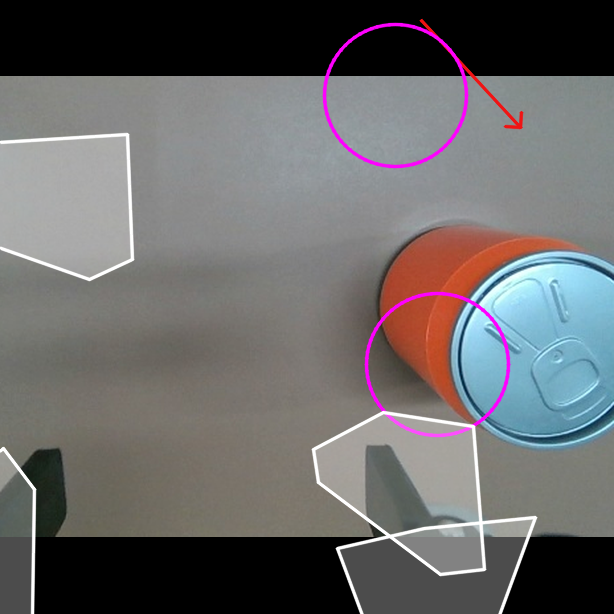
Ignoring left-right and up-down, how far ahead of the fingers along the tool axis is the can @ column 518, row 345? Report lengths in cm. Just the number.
24.4
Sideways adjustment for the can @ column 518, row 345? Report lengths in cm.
right 23.0
